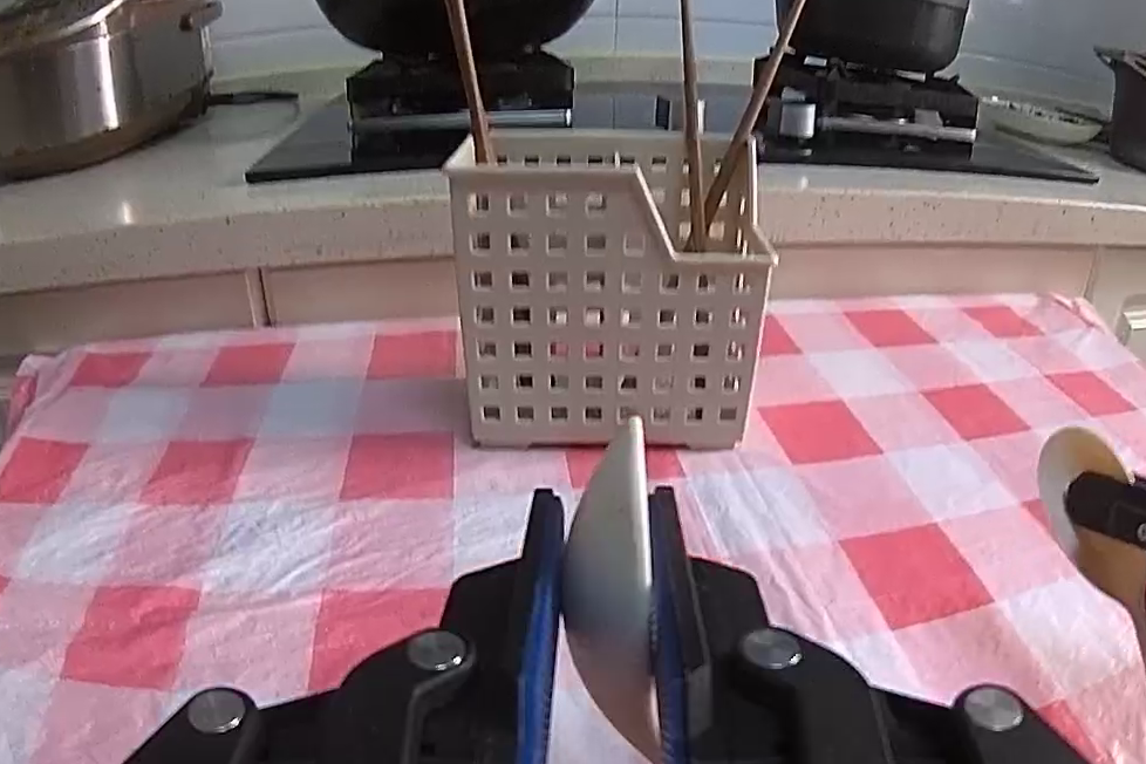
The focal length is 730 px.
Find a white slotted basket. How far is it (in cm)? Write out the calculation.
Position in the image: (592, 318)
Opposite edges: (457, 289), (768, 289)
Size in pixels = 768 - 457 = 311 px
True size ≈ 14.3 cm
Depth = focal length · true size / size in pixels = 730 · 14.3 / 311 = 33.6 cm
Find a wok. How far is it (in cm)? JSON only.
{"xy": [520, 5], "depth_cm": 59.9}
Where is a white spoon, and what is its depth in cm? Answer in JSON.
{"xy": [1112, 566], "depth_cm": 18.9}
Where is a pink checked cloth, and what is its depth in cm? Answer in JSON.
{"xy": [233, 507], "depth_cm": 31.3}
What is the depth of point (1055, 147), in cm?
80.9
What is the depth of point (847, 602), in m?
0.28
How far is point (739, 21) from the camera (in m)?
1.01
